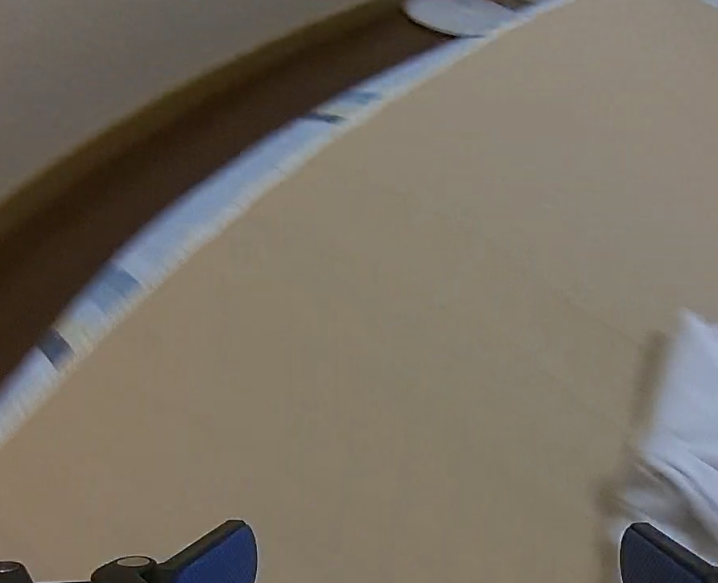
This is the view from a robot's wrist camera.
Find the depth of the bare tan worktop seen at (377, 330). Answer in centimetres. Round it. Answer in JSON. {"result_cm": 34}
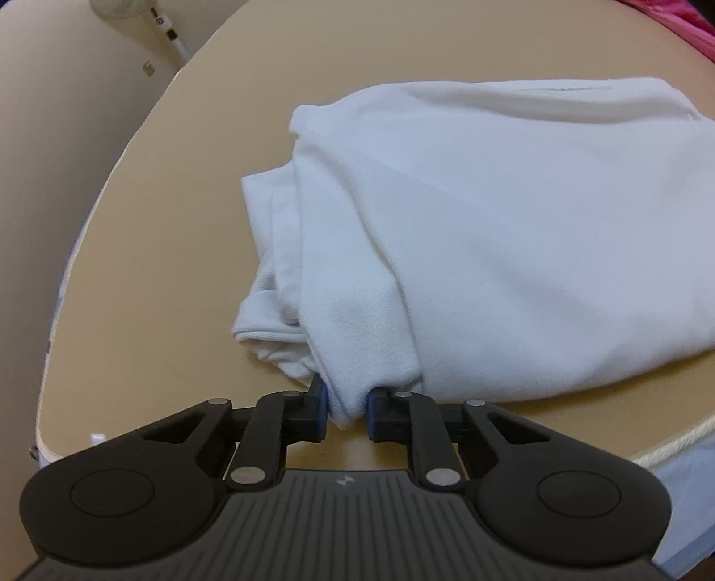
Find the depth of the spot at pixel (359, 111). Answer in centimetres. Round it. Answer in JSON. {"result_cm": 23}
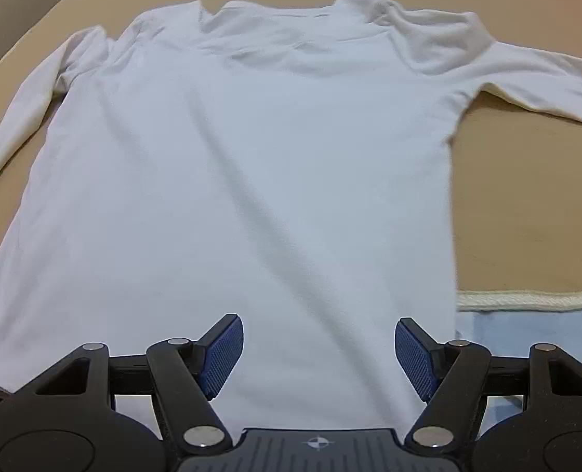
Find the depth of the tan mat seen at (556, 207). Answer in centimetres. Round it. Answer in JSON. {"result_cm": 33}
